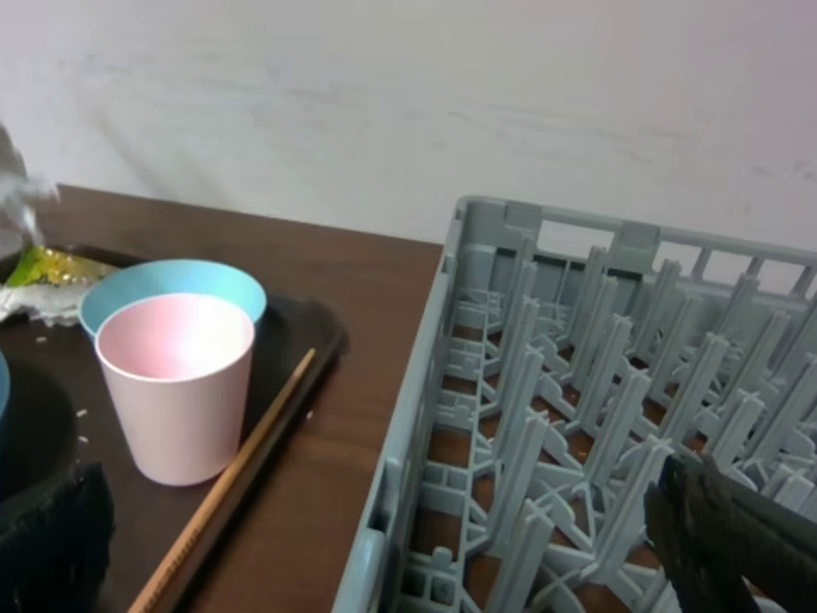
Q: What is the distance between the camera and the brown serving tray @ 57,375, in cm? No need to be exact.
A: 36
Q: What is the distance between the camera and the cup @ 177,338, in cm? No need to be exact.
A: 30
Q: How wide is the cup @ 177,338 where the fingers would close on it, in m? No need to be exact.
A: 0.06
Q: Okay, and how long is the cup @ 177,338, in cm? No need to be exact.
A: 10
